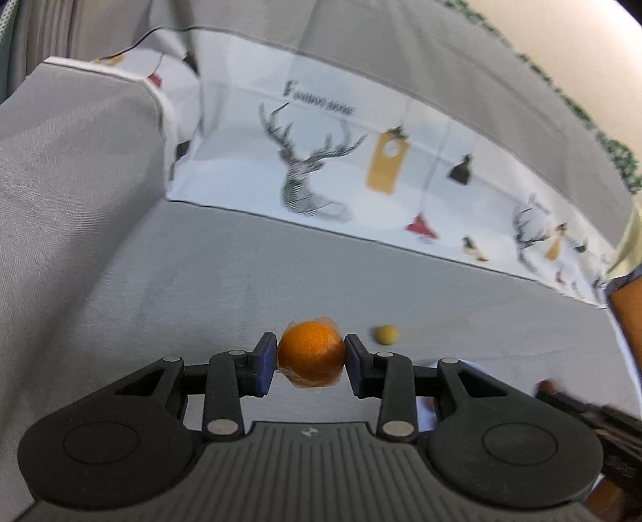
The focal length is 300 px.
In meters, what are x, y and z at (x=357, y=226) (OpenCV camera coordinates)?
(0.076, -0.071, 0.498)

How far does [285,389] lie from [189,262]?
0.597 feet

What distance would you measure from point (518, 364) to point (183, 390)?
1.744ft

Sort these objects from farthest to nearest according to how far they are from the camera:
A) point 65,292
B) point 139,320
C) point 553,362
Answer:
1. point 553,362
2. point 139,320
3. point 65,292

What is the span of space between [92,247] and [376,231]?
43.0cm

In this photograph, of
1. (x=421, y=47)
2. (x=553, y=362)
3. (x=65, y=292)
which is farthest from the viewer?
(x=553, y=362)

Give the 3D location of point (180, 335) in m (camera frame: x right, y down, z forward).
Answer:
(-0.132, 0.067, 0.274)

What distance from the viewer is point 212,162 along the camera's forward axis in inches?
17.84

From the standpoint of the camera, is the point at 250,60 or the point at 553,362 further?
the point at 553,362

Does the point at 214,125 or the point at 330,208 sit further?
the point at 330,208

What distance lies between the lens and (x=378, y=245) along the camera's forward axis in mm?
487

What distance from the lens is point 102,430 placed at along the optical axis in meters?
0.049

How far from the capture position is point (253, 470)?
0.047m

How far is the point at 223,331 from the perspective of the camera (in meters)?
0.295

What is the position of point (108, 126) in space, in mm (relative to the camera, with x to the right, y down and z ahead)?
(-188, -131, 205)

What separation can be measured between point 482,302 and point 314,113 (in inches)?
17.77

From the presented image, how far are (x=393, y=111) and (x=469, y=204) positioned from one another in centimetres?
27.3

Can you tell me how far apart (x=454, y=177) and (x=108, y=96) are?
60.6cm

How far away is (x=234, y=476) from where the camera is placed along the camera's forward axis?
4.5 cm

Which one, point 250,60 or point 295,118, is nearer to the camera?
point 250,60

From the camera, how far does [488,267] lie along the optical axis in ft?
1.877

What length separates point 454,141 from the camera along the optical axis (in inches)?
20.14

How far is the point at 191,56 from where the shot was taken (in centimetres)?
35.3
